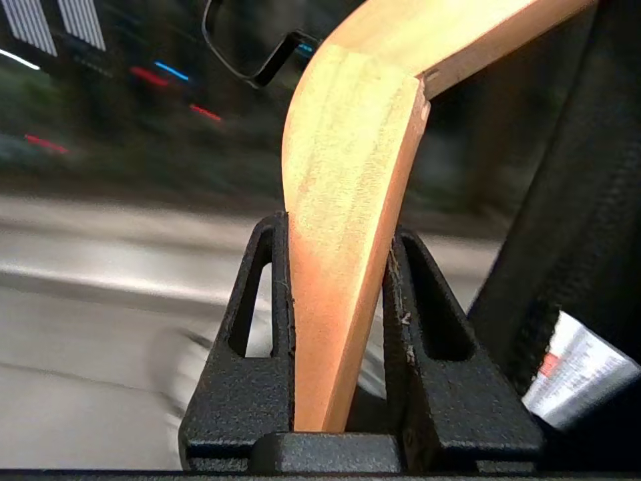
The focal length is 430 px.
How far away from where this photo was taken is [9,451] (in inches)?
34.58

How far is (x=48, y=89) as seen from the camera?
0.976 meters

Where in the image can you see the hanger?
[348, 220]

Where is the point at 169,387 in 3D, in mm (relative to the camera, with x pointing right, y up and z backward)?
(-361, -350, -1000)

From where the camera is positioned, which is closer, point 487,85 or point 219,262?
point 487,85

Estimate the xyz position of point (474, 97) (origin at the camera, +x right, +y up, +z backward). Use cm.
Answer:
(28.8, 27.0, -82.7)

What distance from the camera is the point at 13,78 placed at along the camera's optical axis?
97.3cm

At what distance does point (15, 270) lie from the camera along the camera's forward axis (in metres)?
1.216

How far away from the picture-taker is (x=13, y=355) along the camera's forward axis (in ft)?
3.550

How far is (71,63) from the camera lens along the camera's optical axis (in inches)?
36.41

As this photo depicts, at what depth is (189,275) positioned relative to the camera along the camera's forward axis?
1101mm

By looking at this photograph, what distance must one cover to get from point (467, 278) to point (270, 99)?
54.6 cm

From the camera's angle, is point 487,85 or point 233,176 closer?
point 487,85

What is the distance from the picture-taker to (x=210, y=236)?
1018 millimetres

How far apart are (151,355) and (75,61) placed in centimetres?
71.9

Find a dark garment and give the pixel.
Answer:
[621,200]

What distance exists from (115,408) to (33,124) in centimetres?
73.0

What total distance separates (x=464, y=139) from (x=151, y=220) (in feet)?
2.483
